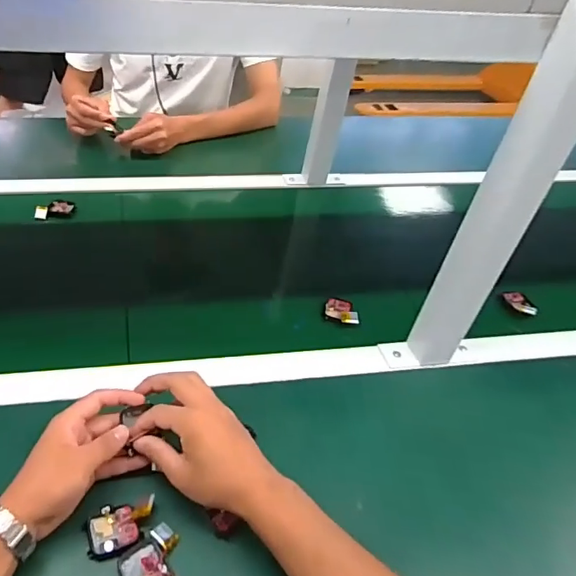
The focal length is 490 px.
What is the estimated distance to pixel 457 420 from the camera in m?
0.61

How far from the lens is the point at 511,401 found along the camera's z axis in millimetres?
628

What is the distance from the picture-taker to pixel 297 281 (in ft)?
3.58

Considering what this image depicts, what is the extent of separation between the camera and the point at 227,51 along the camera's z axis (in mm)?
375

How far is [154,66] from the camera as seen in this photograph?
3.341 ft

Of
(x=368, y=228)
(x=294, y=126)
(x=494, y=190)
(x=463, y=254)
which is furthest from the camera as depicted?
(x=294, y=126)

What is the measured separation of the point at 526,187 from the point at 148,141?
64.7 cm

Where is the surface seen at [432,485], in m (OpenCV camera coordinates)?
(0.140, 0.199, 0.560)

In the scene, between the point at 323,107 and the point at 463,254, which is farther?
the point at 323,107

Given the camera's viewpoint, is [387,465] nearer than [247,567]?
No

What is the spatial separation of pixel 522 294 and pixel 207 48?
592 millimetres

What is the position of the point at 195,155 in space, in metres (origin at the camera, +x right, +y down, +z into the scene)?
(-0.204, -0.287, 1.010)

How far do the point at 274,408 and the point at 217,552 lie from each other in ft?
0.56

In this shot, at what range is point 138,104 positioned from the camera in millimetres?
1075

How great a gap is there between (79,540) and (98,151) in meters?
0.73

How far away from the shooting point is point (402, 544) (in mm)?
524

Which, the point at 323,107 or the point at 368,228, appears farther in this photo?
the point at 368,228

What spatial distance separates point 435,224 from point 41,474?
2.361ft

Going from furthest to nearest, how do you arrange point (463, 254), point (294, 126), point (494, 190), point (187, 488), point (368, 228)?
1. point (294, 126)
2. point (368, 228)
3. point (463, 254)
4. point (494, 190)
5. point (187, 488)

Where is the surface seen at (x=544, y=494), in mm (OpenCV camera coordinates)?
(243, 199, 559)

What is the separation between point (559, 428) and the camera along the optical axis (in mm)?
611

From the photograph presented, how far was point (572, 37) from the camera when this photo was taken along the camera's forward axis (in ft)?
1.37

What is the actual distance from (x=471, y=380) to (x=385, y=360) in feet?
0.32
